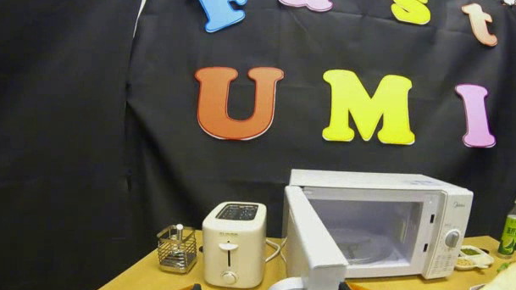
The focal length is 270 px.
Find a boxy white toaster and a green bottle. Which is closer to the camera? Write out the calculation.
Boxy white toaster: at (234, 225), depth: about 47.2 cm
Green bottle: at (505, 243), depth: about 53.9 cm
Comparison: 47.2 < 53.9
Closer: boxy white toaster
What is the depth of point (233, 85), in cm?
86.6
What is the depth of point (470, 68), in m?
0.798
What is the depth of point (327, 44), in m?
0.859
